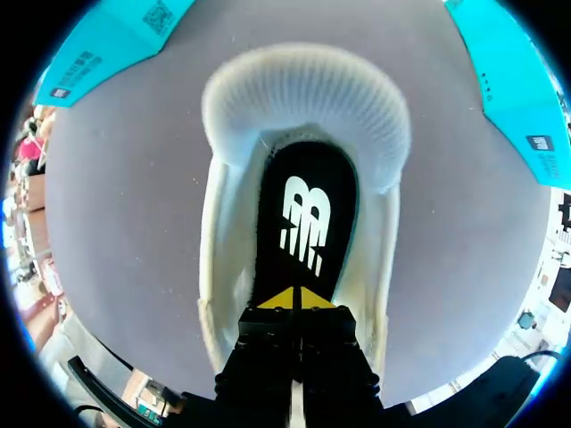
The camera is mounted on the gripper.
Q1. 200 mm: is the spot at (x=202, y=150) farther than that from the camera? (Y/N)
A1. N

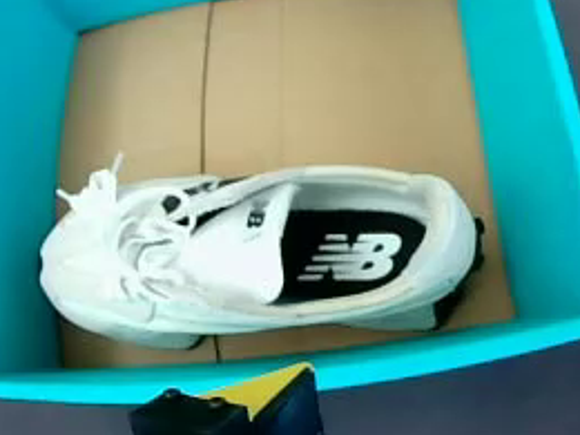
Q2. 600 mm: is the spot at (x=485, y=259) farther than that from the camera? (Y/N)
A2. N

